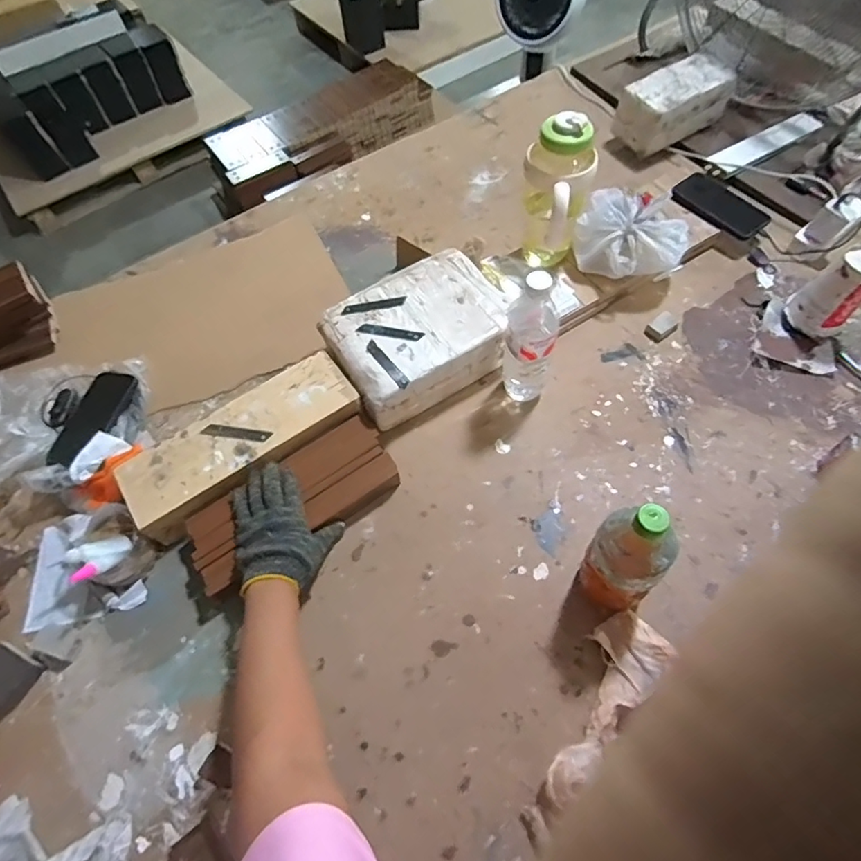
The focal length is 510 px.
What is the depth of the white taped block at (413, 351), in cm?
81.2
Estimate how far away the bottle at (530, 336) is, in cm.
72.6
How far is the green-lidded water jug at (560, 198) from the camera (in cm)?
80.9
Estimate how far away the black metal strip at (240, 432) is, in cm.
71.9
